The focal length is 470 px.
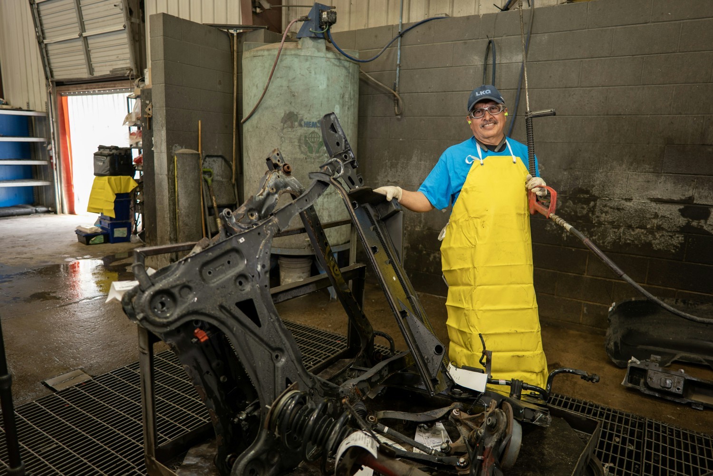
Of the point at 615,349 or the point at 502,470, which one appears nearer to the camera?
the point at 502,470

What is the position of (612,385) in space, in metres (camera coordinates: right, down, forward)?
(1.63, 0.94, 2.96)

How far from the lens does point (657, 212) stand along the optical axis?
11.5 feet

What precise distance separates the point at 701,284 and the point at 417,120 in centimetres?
260

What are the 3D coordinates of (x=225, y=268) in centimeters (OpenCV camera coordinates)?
(-42, 10, 149)

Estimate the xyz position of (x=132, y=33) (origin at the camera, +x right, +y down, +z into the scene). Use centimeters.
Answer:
(-301, -274, 626)

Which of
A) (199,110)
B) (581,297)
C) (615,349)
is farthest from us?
(199,110)

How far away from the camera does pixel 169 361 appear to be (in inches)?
118

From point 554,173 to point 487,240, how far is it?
6.29ft

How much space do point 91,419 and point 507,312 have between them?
2.15 m

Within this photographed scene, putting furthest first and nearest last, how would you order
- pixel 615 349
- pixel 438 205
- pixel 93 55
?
pixel 93 55 → pixel 615 349 → pixel 438 205

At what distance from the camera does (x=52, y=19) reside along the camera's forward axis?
7438 millimetres

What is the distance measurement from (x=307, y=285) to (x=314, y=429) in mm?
791

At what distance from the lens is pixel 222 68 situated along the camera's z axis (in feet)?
16.3

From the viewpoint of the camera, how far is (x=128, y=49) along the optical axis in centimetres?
639

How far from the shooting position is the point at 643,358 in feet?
10.4

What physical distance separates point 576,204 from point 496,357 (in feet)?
6.68

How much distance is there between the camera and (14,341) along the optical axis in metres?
3.22

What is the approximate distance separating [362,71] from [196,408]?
340cm

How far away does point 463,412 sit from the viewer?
187 cm

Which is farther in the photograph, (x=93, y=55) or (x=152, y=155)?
(x=93, y=55)

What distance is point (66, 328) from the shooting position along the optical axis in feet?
11.5

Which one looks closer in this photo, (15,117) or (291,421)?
(291,421)
